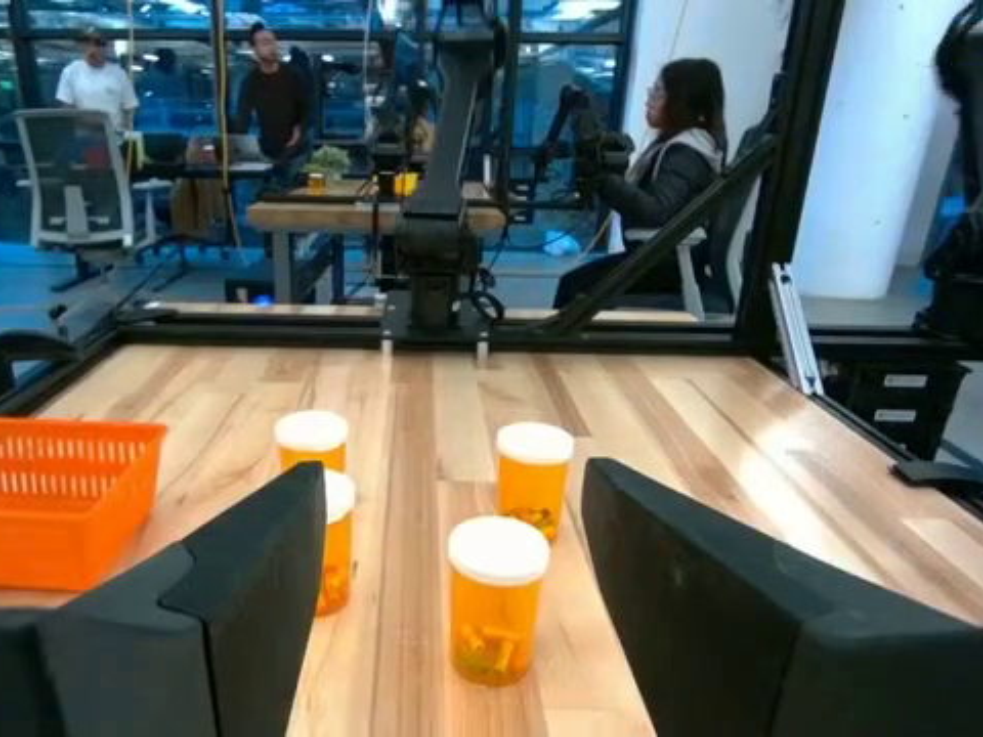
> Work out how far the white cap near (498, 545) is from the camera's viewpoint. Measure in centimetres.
Roughly 29.4 centimetres.
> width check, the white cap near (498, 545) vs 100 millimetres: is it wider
No.
